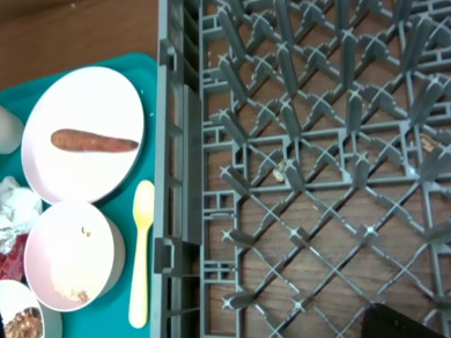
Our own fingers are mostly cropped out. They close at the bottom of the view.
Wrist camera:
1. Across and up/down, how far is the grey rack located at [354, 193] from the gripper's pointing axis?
right by 0.160 m, then down by 0.081 m
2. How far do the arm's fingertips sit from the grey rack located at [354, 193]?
0.302 m
